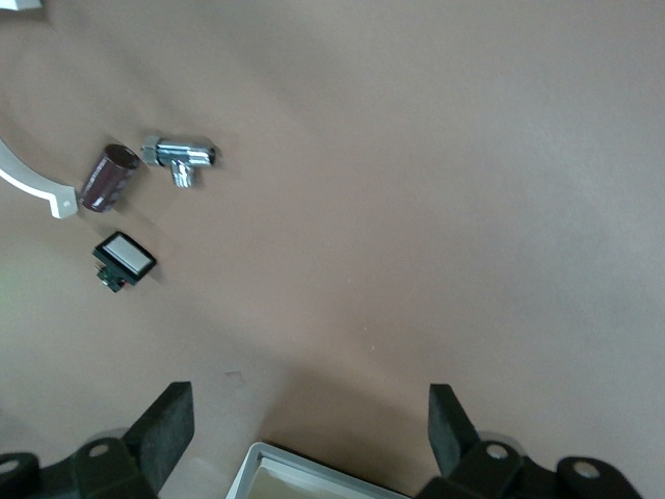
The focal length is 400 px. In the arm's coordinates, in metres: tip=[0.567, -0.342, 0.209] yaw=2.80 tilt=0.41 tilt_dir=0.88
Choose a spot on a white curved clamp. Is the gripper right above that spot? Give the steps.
White curved clamp: at (60, 197)
Spot straight below the gripper: (358, 214)
Error right in the image ≈ -0.279 m
Error up in the image ≈ 0.012 m
Image right, in the arm's axes = (cos(yaw), sin(yaw)) = (cos(2.80), sin(2.80)) = (-0.942, 0.335)
Image up, in the arm's axes = (-sin(yaw), cos(yaw)) = (-0.335, -0.942)
Move = error right · image right + error up · image up = -0.279 · (-0.942, 0.335) + 0.012 · (-0.335, -0.942) = (0.259, -0.105) m
New position = tip + move = (0.567, -0.342) + (0.259, -0.105) = (0.826, -0.447) m
Length of the move = √(0.259² + (-0.105)²) = 0.279 m
Lined up (within 0.02 m)? 0.279 ≥ 0.02, so no
